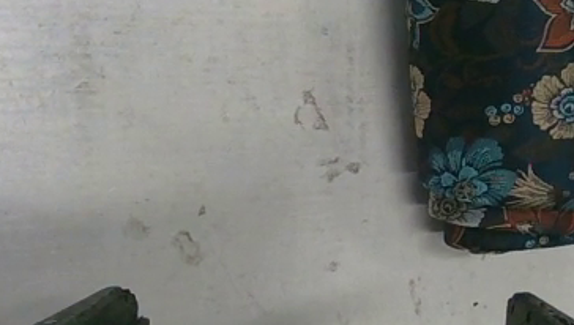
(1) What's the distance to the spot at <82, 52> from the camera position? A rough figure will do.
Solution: 8 in
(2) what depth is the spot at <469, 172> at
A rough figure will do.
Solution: 9 in
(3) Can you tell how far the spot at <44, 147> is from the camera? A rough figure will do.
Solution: 7 in
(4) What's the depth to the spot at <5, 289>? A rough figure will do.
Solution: 7 in
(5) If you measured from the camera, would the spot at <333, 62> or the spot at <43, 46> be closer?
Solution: The spot at <43, 46>
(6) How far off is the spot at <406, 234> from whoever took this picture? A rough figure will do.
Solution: 10 in
